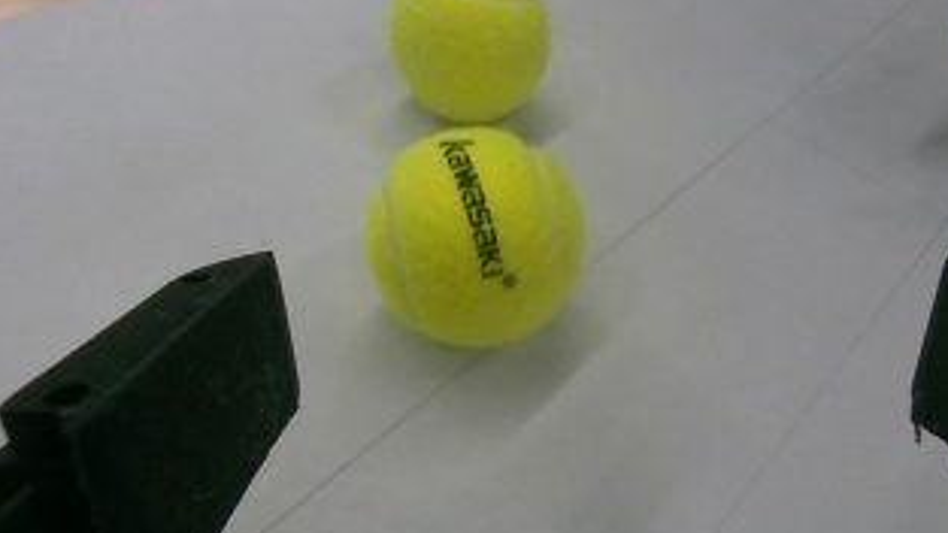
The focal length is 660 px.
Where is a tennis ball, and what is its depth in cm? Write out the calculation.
Position in the image: (477, 225)
Edges: (381, 187), (567, 289)
Apparent span = √((567 − 381)² + (289 − 187)²) = 212 px
Real span ≈ 5.9 cm
Distance = focal length × real span ÷ apparent span = 660 × 5.9 ÷ 212 = 18.4 cm
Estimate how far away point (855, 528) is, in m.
0.193
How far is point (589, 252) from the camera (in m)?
0.250
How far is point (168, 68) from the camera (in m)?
0.292
